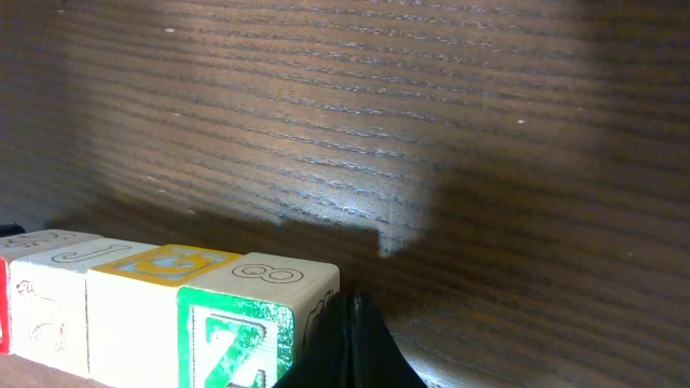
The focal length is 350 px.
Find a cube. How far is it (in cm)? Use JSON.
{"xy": [252, 303], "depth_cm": 7.7}
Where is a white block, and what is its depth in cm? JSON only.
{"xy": [19, 246], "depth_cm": 11.2}
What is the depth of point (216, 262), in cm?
9.7
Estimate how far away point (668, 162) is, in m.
0.074
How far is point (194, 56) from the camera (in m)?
0.108
